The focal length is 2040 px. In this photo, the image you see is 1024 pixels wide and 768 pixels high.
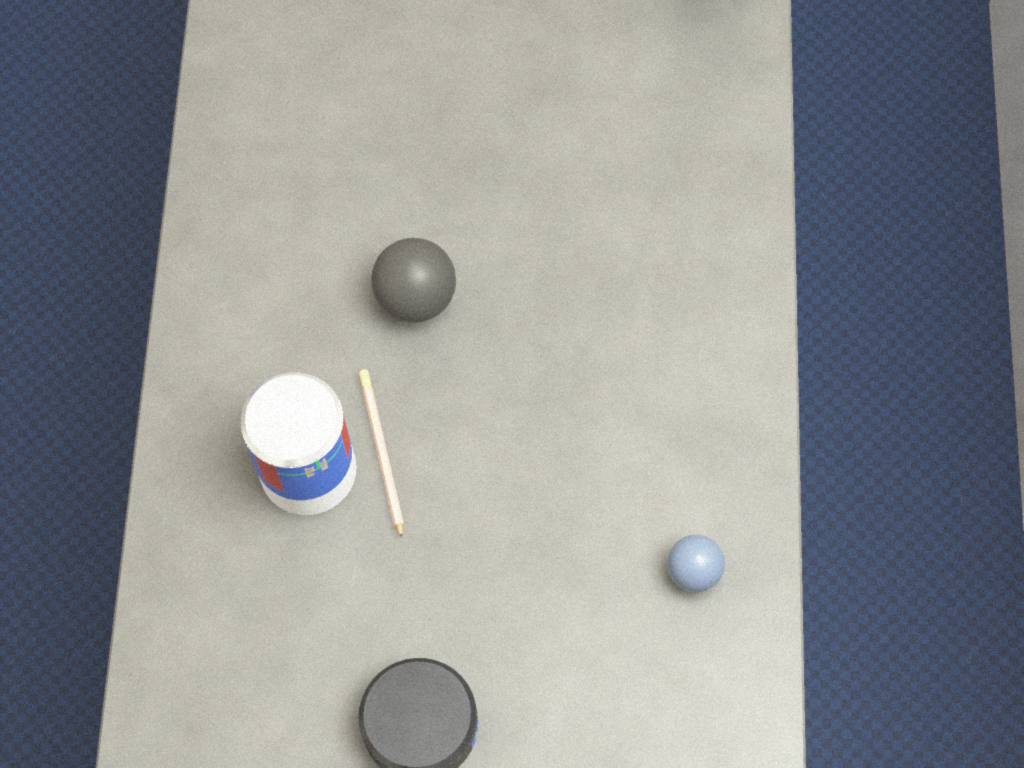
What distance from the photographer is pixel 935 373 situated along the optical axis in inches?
88.44

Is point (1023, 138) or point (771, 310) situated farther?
point (1023, 138)

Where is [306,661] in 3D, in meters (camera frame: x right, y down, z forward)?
(-0.152, 0.206, 1.512)

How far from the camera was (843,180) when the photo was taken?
7.699ft

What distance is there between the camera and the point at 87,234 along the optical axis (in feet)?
7.698

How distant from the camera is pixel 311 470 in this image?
4.838ft

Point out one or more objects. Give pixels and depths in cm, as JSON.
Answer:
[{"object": "ball", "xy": [696, 563], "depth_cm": 149.0}]

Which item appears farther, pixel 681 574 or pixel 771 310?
pixel 771 310

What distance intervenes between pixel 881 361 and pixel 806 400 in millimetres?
97

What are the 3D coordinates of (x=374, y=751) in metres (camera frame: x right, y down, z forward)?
(-0.098, 0.261, 1.449)

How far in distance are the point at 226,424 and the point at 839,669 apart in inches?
32.04

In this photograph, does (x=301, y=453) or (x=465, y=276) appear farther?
(x=465, y=276)

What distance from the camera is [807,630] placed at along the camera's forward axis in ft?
6.998

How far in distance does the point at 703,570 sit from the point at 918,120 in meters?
1.045

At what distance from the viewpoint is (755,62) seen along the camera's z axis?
5.607 feet

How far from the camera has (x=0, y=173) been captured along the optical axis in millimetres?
2382

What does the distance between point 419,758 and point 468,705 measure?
0.051 meters

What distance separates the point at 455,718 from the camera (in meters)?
1.456
